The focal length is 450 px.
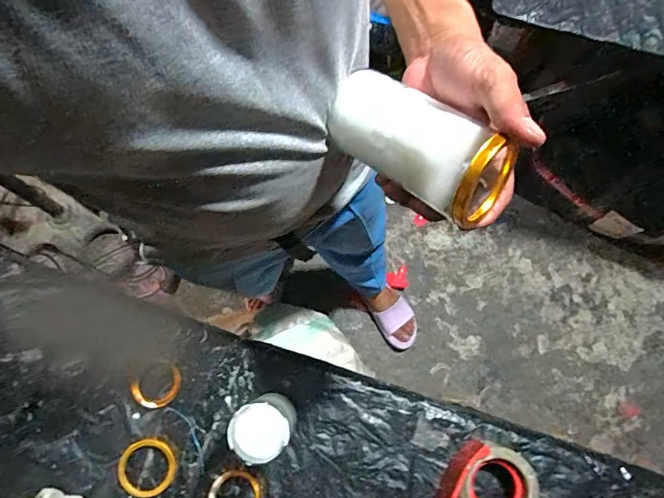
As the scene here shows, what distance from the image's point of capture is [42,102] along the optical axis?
205 millimetres

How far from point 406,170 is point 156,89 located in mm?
174

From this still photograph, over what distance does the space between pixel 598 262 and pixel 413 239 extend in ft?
1.883

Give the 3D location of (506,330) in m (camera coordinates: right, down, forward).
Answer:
(0.519, 0.241, 1.322)

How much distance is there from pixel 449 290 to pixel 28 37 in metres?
1.280

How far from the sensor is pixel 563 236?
1440mm

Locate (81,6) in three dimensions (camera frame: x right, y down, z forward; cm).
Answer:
(-10.1, -9.8, 18.0)

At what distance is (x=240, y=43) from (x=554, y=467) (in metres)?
0.651

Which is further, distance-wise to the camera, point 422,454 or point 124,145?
point 422,454

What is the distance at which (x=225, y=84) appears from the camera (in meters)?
0.256

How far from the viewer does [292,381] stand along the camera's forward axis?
638 mm

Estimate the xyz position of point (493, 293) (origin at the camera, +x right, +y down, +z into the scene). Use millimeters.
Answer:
(491, 137, 1353)

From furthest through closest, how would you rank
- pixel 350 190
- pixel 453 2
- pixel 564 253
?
pixel 564 253
pixel 350 190
pixel 453 2

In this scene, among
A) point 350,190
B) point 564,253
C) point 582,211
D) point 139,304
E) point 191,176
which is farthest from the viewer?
point 564,253

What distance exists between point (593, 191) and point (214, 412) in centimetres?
116.9

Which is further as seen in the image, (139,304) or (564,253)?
(564,253)

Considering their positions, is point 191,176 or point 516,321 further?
point 516,321

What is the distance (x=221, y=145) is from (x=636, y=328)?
1.458m

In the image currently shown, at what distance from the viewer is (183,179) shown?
11.96 inches

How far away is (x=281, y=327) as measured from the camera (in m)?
1.126

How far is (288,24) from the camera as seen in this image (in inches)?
10.16

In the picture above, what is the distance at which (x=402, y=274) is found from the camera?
1.333 m

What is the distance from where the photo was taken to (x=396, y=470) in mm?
603
